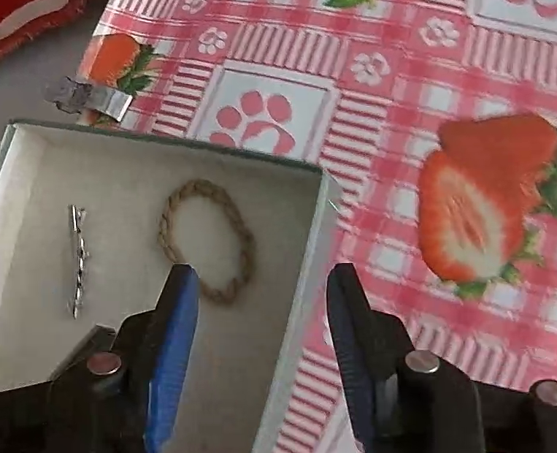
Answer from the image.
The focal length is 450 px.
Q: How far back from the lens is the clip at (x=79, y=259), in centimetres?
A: 23.4
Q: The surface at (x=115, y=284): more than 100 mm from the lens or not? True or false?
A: true
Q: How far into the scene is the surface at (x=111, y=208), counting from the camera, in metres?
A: 0.240
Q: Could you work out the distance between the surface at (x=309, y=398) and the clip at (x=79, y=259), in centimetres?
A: 14.3
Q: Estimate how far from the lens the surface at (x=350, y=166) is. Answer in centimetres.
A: 20.6
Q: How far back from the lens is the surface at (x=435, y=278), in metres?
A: 0.185
